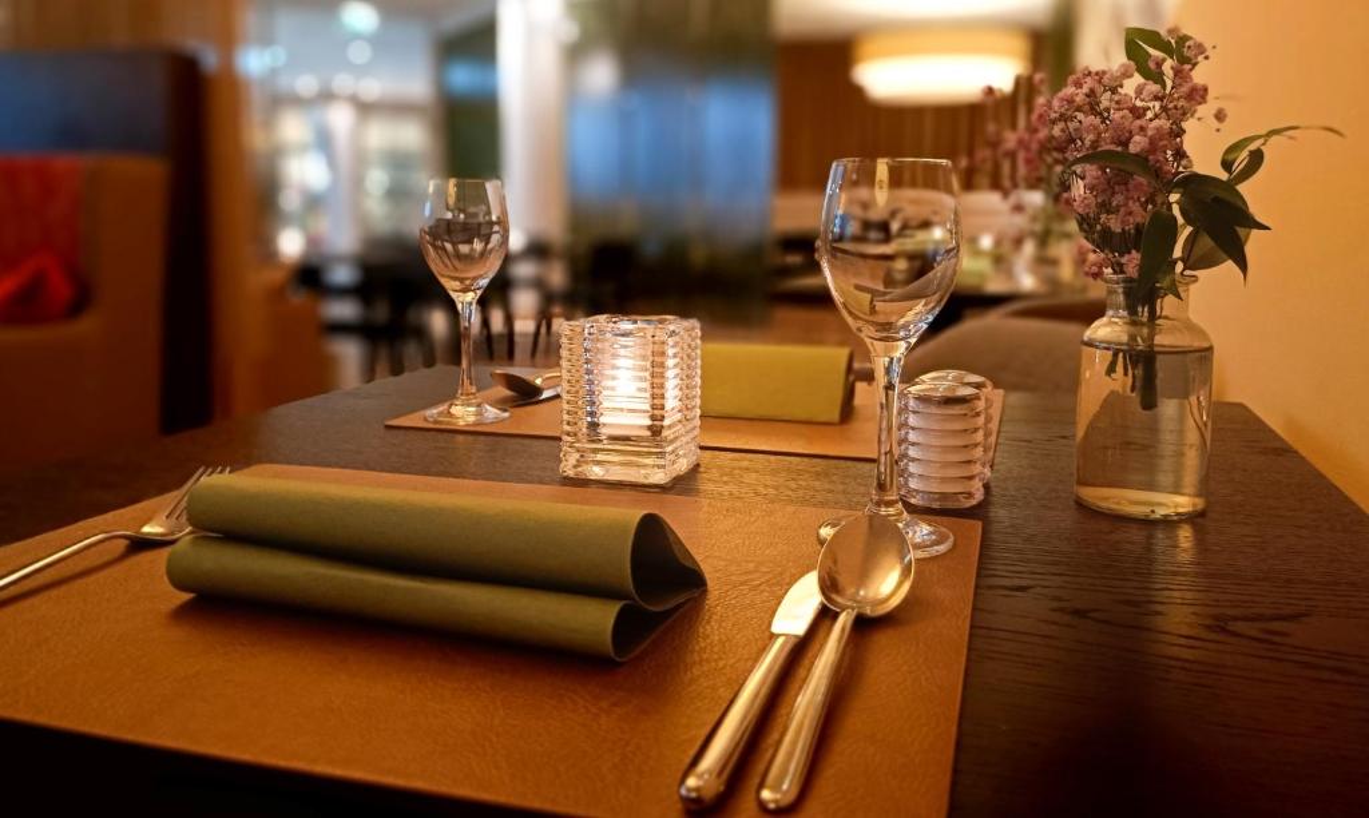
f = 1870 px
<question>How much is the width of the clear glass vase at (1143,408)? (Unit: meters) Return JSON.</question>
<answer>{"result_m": 0.07}</answer>
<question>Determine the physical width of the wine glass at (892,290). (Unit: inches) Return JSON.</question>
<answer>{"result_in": 2}</answer>
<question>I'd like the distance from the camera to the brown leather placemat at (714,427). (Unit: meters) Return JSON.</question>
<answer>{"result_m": 1.18}</answer>
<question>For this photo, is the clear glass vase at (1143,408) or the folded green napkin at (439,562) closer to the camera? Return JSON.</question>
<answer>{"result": "folded green napkin"}</answer>
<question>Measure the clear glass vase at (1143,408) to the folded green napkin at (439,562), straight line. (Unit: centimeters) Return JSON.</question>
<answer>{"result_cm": 39}</answer>
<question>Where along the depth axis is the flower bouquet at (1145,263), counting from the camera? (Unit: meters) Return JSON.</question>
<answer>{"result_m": 0.92}</answer>
